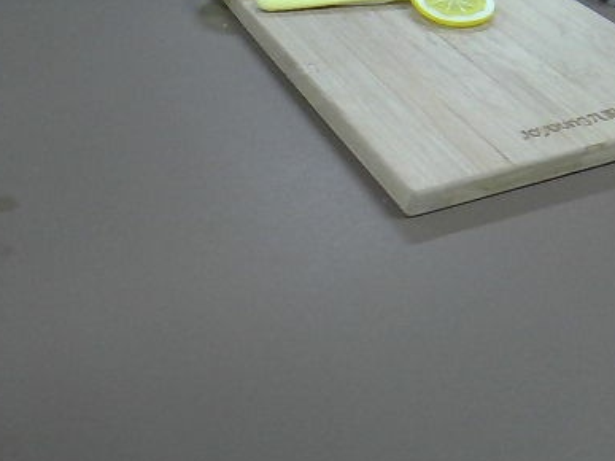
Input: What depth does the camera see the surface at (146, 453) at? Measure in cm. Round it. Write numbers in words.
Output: Twenty-eight centimetres
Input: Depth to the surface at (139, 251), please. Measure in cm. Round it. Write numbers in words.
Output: Thirty-seven centimetres
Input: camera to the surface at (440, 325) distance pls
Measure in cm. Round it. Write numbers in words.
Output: Thirty-four centimetres
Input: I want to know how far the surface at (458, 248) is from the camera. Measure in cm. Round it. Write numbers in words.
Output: Thirty-eight centimetres
